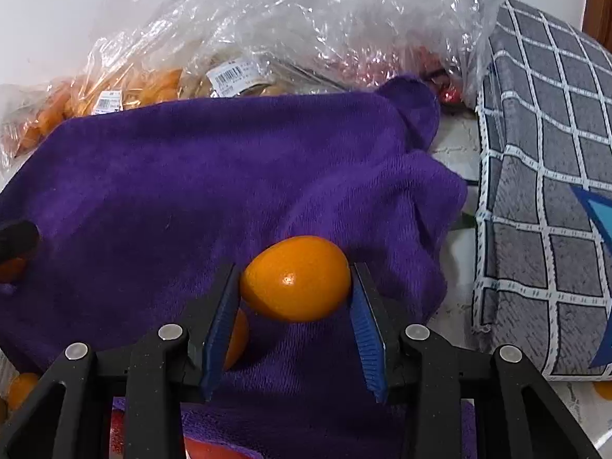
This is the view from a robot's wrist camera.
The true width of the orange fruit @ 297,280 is 1.5 inches.
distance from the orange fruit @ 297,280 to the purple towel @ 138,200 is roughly 6.6 inches
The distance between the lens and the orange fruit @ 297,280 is 4.0 inches.
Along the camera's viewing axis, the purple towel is 8.6 inches out.
